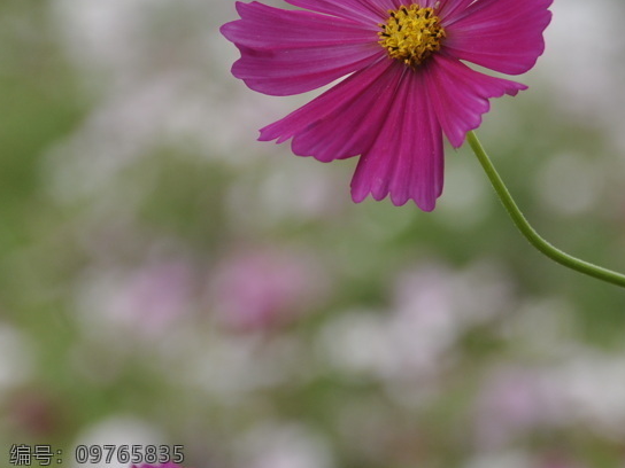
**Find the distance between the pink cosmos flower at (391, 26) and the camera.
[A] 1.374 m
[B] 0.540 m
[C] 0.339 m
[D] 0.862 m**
C

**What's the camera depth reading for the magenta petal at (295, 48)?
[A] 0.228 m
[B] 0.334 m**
B

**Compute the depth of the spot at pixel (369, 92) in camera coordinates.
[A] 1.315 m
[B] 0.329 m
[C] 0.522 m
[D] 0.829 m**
B

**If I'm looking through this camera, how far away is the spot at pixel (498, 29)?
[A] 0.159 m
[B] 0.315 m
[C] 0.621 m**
B

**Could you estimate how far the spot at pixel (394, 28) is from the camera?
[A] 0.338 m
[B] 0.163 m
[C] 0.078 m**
A

